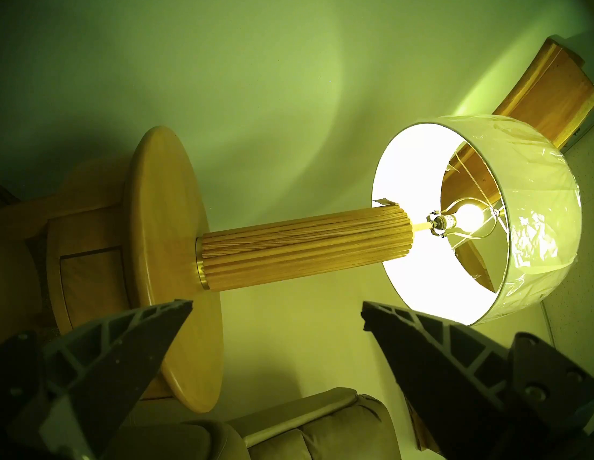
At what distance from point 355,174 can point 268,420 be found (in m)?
0.879

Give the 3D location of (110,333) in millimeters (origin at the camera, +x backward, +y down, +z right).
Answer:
(-71, 32, -57)

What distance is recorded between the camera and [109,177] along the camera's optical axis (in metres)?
0.289

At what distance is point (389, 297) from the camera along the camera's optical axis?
53.47 inches

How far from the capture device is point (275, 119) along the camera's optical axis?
66.2 centimetres

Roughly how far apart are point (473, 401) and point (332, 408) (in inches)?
35.06

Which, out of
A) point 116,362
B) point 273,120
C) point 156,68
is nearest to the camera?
point 116,362

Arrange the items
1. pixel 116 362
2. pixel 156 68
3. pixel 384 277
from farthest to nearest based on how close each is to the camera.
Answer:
pixel 384 277 > pixel 156 68 > pixel 116 362

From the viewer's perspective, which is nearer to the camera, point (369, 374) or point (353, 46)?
point (353, 46)

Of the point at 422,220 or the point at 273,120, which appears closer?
the point at 422,220

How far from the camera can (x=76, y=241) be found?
0.818 feet

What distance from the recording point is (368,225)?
1.702ft

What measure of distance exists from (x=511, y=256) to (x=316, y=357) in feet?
3.307

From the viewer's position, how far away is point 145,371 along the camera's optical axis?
7.9 centimetres

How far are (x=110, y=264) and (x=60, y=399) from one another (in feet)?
0.824

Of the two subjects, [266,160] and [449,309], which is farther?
[266,160]

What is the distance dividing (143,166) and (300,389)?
1173 mm

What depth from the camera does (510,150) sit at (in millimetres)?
401

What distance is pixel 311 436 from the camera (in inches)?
26.15

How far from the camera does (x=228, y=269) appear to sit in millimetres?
466

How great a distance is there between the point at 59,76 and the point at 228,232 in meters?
0.467

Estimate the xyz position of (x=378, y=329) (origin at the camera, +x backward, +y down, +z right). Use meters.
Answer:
(-0.097, 0.037, 0.031)

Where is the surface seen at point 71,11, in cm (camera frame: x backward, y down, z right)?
(-30.2, -36.9, -36.9)
